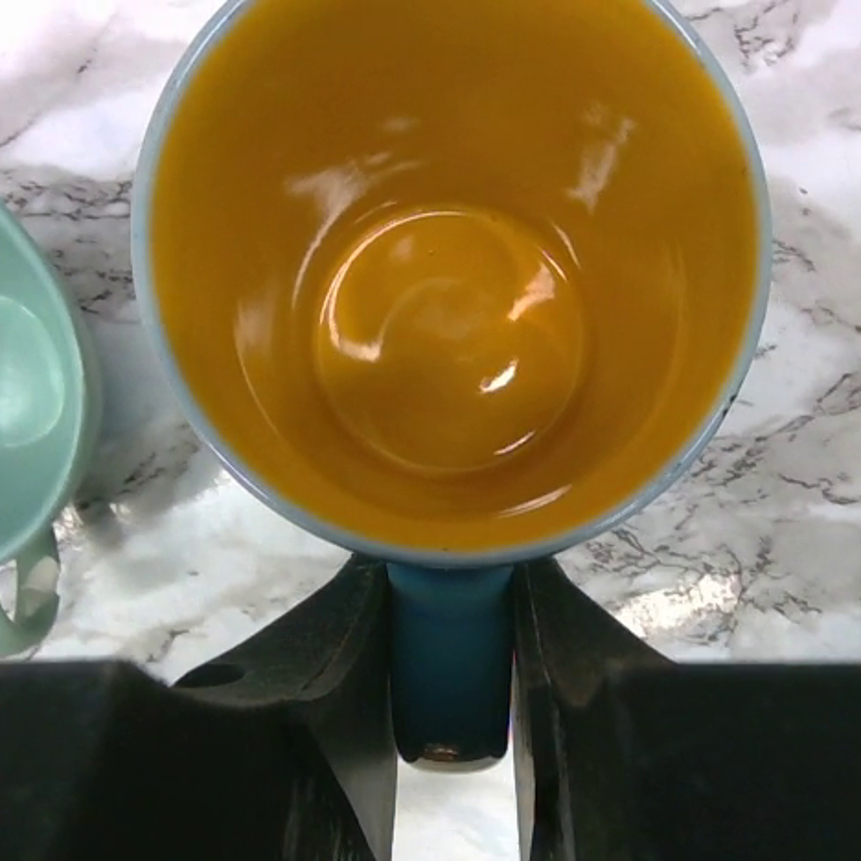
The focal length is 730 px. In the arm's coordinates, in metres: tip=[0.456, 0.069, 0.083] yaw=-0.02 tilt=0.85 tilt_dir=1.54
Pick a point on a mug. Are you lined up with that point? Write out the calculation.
Mug: at (453, 240)
Where the gripper would land if lowered straight down: (459, 541)
Offset right in the image ≈ -0.001 m
Offset up in the image ≈ 0.062 m
Image right, in the arm's axes = (cos(yaw), sin(yaw)) = (cos(-0.02), sin(-0.02)) = (1.000, -0.020)
Image up, in the arm's axes = (-sin(yaw), cos(yaw)) = (0.020, 1.000)
Move = offset right × image right + offset up × image up = -0.001 × (1.000, -0.020) + 0.062 × (0.020, 1.000) = (0.000, 0.062) m
New position = tip + move = (0.456, 0.069) + (0.000, 0.062) = (0.456, 0.131) m
Length of the move = √(0.000² + 0.062²) = 0.062 m
Lined up (within 0.02 m)? 0.062 ≥ 0.02, so no
